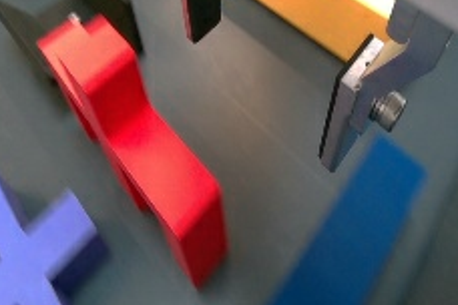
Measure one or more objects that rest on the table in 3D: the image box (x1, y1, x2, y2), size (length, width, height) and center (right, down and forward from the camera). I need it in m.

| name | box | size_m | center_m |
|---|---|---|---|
| red plastic block | [38, 16, 227, 287] | [0.160, 0.033, 0.100] | [-0.068, -0.012, 0.209] |

